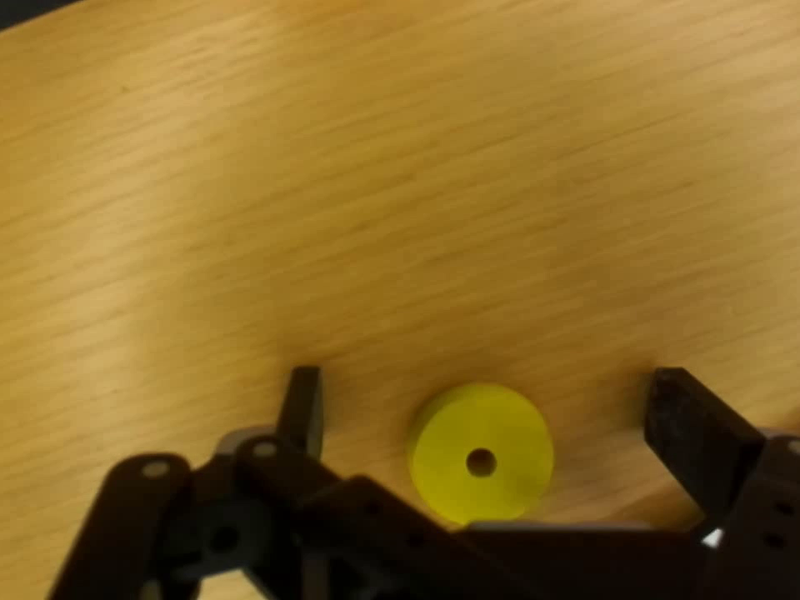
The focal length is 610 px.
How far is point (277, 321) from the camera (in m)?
0.16
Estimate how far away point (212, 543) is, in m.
0.11
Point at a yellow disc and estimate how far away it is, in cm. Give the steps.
Location: (483, 435)
Edge pixels: (407, 461), (552, 444)
Span in the image = √((552 - 407)² + (461 - 444)²) = 146 px
Real span ≈ 3.6 cm
Distance = focal length × real span / span in the image = 610 × 3.6 / 146 = 15.0 cm
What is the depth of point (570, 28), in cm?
14.8
